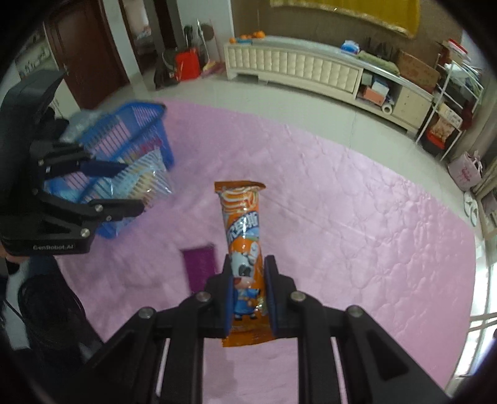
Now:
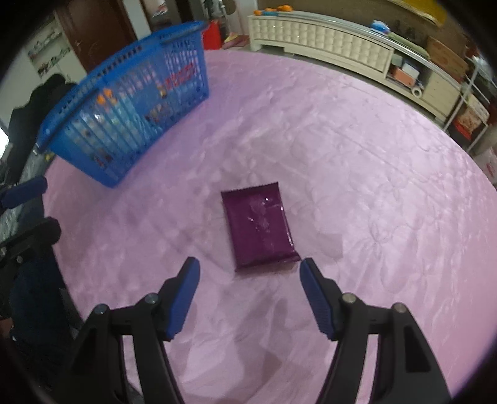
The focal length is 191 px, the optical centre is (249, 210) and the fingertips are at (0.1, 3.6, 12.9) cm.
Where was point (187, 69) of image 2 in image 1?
[152, 146]
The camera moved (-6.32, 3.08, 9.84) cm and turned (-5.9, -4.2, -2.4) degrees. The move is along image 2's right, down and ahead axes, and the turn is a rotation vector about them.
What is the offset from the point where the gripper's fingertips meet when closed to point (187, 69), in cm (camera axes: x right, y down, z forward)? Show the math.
Same point in image 1: (152, 146)
Lens distortion: too large to triangulate
Estimated depth ≈ 18.2 cm
Right of the camera ≈ -7.8 cm
Down from the camera ≈ -17.9 cm
Offset = (right, down, depth) − fingertips = (-7.8, -17.9, 18.2) − (0.1, 3.6, 12.9) = (-7.9, -21.5, 5.3) cm
If I closed now, would that point be between the fingertips? no
